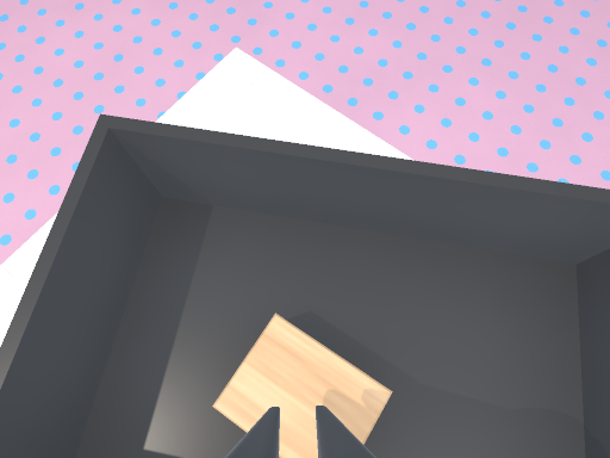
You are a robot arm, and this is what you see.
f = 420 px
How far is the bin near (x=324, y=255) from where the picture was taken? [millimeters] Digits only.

182

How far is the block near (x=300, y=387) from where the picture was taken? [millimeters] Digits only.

142

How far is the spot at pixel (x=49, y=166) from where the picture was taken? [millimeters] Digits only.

205

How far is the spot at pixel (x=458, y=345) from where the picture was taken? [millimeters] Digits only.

167

